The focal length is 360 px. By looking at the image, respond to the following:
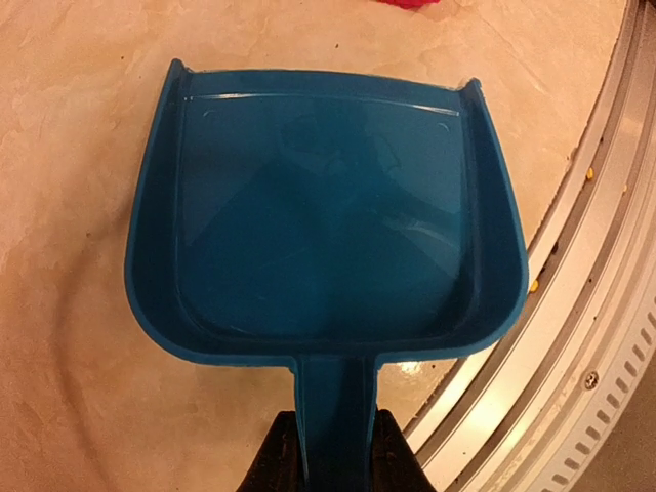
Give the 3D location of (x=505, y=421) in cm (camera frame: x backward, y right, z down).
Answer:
(-14.4, 8.4, 8.3)

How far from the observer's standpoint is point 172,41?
0.129m

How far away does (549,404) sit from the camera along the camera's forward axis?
0.479ft

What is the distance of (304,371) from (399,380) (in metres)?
0.075

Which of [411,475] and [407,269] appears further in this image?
[407,269]

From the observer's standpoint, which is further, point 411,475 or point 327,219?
point 327,219

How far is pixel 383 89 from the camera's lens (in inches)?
5.02

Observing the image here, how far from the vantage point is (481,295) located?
0.362 ft

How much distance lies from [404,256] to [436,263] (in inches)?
0.45

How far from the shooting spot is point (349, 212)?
121 millimetres

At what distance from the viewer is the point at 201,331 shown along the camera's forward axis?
0.343 feet

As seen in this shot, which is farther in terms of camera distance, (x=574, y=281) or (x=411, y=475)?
(x=574, y=281)

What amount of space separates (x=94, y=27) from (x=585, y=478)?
1.195 feet

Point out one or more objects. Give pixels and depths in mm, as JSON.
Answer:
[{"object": "blue dustpan", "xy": [328, 226], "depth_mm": 120}, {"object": "silver frame rail", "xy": [574, 338], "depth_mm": 148}]

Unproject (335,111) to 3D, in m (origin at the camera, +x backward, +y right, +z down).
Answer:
(-0.126, 0.002, -0.049)

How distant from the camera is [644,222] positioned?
154 mm

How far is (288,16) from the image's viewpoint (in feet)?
0.443

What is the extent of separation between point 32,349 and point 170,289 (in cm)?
9.4
